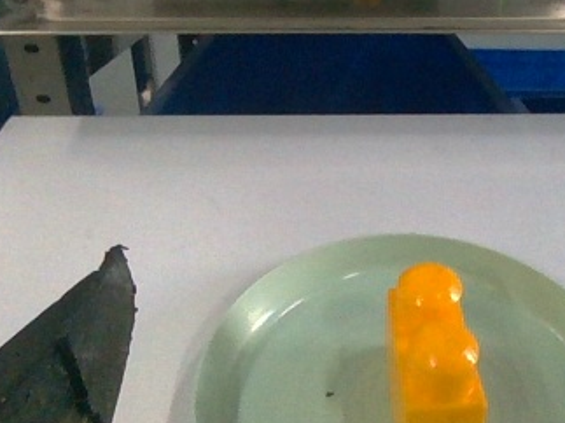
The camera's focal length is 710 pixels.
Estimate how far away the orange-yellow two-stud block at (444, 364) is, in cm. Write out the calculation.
Physical span ≈ 3.5 cm
Edges: (390, 371), (479, 360)
Span in pixels = √((479 − 390)² + (371 − 360)²) = 90 px
Distance = focal length × physical span ÷ span in pixels = 710 × 3.5 ÷ 90 = 27.6 cm
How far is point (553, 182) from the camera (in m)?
0.453
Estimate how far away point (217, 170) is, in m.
0.461
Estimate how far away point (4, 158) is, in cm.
47.9
